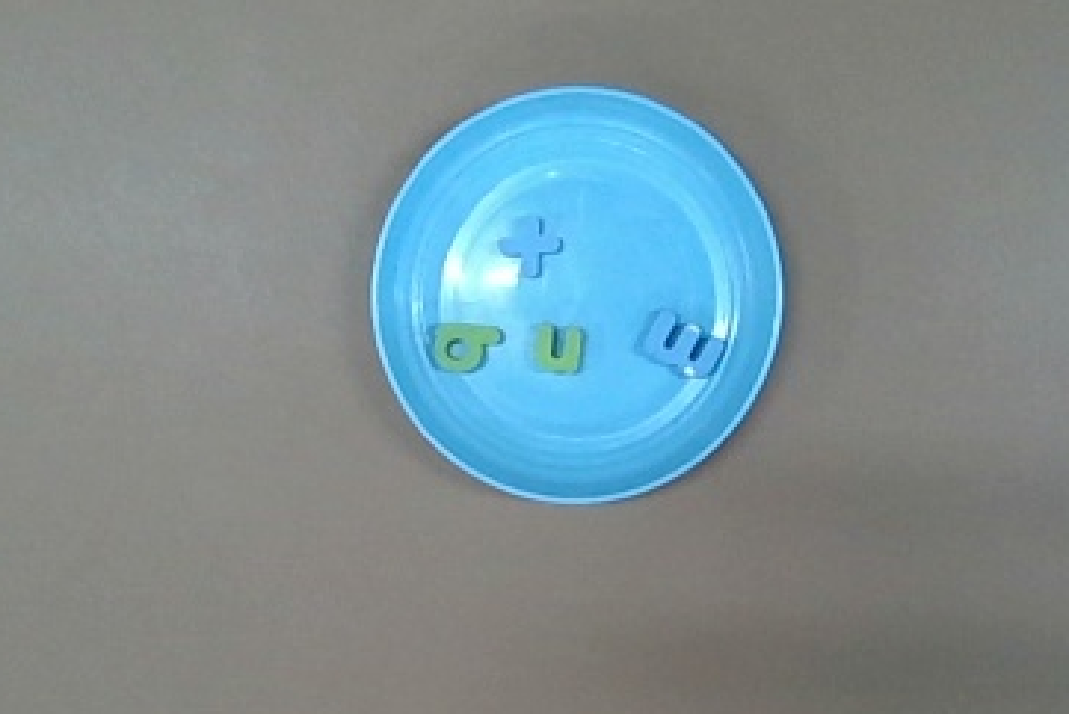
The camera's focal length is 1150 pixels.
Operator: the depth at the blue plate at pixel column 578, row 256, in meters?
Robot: Somewhere near 0.574 meters.
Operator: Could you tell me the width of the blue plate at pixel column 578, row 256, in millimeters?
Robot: Around 200 millimeters across.
